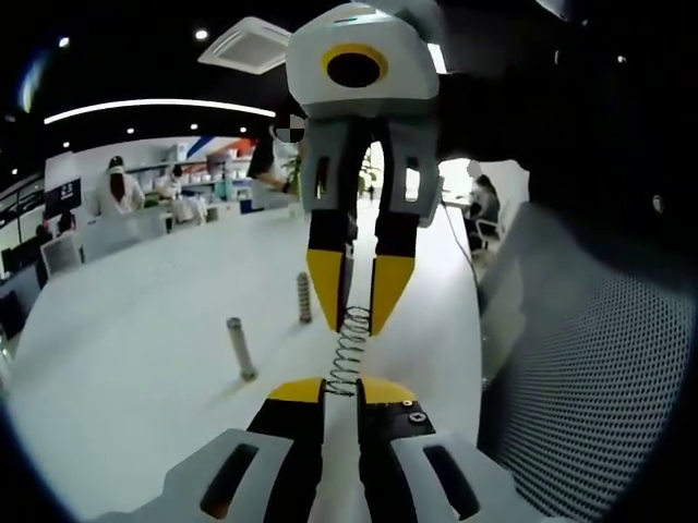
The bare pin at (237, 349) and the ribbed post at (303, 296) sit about 10.2 centimeters from each other.
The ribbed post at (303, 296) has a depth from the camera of 24.8 centimeters.
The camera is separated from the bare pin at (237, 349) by 16.0 centimeters.
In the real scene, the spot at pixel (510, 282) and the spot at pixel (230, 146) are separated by 530.6 centimeters, point to point.
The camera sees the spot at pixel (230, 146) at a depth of 397.6 centimeters.
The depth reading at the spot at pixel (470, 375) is 17.3 centimeters.
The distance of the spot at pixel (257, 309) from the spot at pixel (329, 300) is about 19.4 centimeters.
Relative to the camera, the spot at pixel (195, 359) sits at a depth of 18.4 centimeters.
